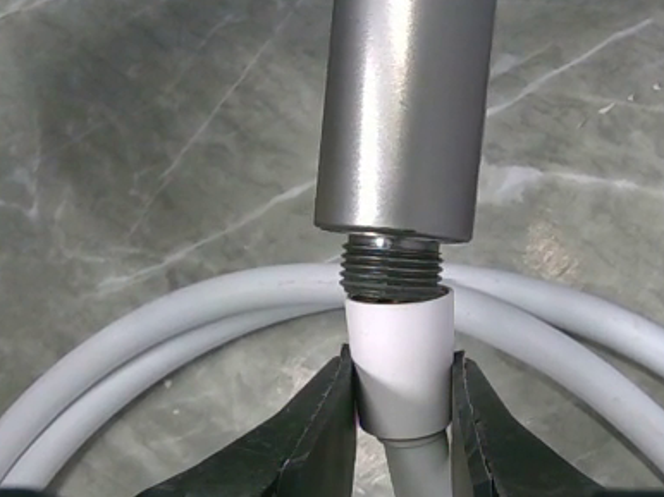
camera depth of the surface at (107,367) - 9.8 in
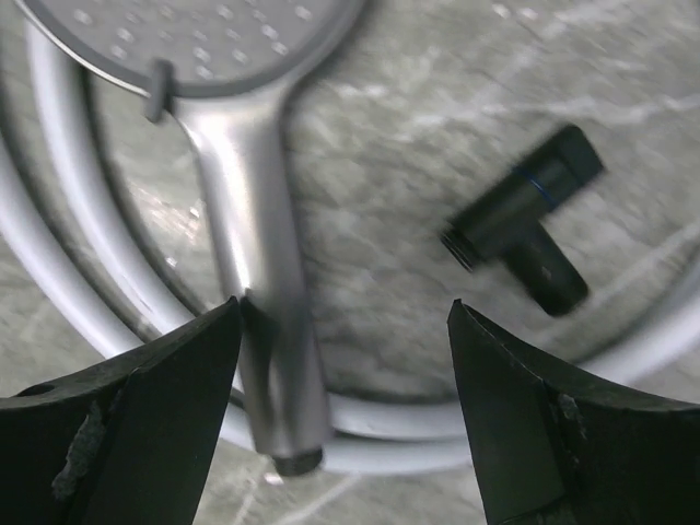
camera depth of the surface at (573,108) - 6.8 in
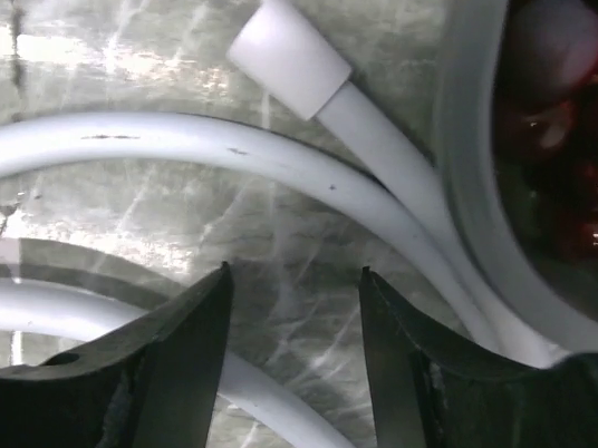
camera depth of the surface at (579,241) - 4.8 in
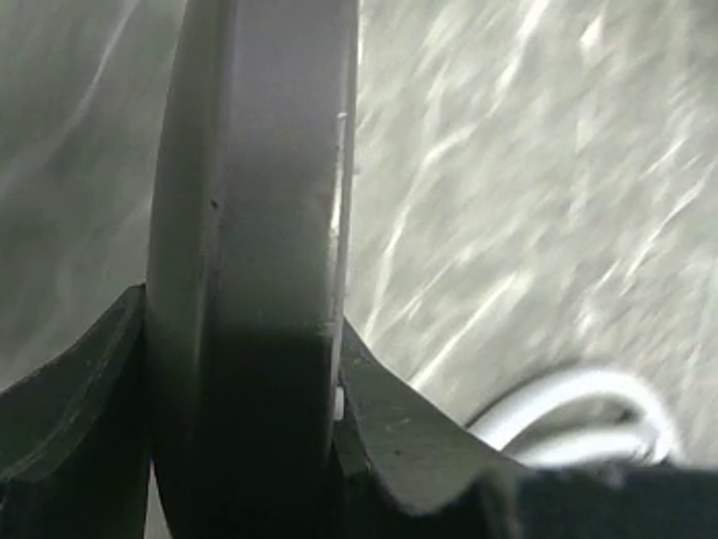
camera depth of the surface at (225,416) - 3.1 in
